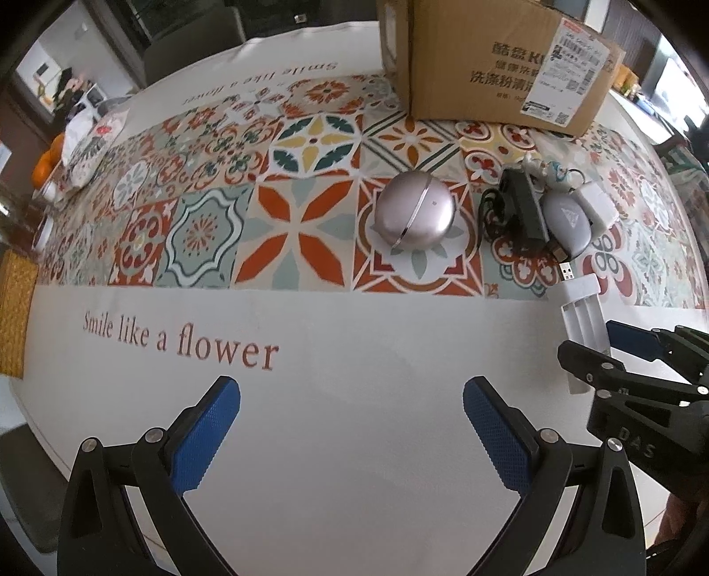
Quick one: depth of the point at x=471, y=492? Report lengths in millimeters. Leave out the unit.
134

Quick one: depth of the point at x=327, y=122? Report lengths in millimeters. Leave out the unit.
231

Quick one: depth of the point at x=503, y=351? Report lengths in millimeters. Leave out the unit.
158

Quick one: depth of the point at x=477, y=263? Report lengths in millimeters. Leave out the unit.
175

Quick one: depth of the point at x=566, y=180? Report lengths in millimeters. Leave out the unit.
162

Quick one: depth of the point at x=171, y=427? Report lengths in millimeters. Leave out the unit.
68

